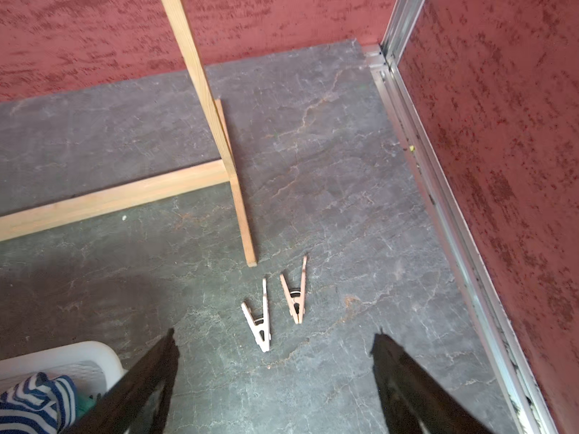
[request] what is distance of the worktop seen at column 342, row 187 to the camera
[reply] 0.379 m
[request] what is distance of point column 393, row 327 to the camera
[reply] 0.314 m
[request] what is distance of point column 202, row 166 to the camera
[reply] 0.341 m
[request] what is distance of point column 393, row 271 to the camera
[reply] 0.337 m
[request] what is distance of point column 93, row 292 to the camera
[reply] 0.317 m
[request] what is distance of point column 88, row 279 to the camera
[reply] 0.323 m
